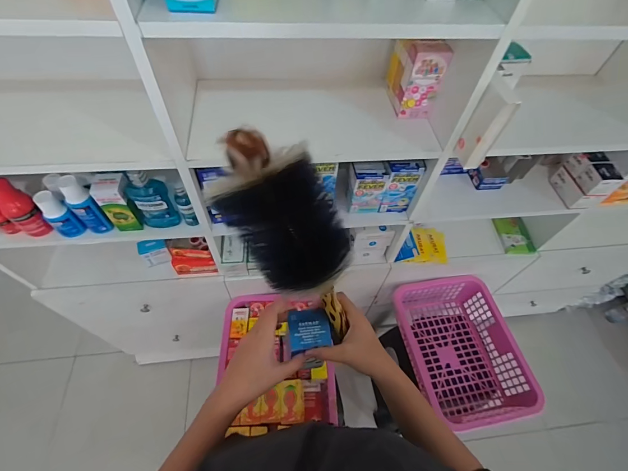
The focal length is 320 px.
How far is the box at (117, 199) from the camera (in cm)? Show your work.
Opposite edges: (103, 173), (125, 231)
Real size ≈ 13.0 cm
Apparent size = sqrt((125 - 103)^2 + (231 - 173)^2) = 62 px
Distance from the camera = focal length * real size / apparent size = 320 * 13.0 / 62 = 67.1 cm
